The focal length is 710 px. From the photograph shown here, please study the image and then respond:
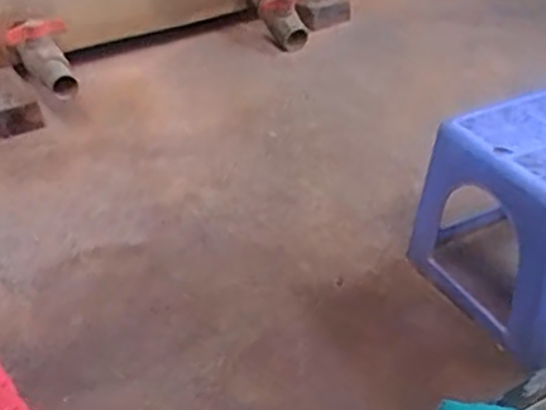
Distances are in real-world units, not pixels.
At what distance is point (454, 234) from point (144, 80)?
2.510ft

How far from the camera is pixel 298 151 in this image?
1.24 metres

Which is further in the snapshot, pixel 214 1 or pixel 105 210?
pixel 214 1

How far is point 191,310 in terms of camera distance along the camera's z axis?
91.0 centimetres

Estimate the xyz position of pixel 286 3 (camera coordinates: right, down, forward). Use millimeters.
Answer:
(29, -415, 1508)

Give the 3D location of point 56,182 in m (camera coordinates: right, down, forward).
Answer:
(-0.355, -0.035, 1.195)

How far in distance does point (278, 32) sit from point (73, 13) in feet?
1.47

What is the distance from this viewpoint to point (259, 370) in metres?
0.83

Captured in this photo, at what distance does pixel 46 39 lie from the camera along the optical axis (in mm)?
1302

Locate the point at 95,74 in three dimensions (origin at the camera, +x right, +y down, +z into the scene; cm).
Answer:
(-36.9, -27.0, 152.9)

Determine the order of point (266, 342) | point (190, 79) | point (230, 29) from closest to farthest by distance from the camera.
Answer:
point (266, 342), point (190, 79), point (230, 29)

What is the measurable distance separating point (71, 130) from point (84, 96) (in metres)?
0.12

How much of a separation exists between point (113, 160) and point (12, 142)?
0.767ft

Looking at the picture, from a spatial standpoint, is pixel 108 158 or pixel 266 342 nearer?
pixel 266 342

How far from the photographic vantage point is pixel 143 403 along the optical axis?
80.4 cm

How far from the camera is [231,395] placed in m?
0.77

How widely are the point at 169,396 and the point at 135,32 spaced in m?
1.06

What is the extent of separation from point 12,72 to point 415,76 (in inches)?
31.35

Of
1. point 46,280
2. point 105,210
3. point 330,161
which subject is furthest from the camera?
point 330,161

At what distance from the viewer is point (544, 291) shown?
2.405 ft

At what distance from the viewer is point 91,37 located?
1.63 m

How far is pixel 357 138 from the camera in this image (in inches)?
49.16

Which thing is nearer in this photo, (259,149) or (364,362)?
(364,362)
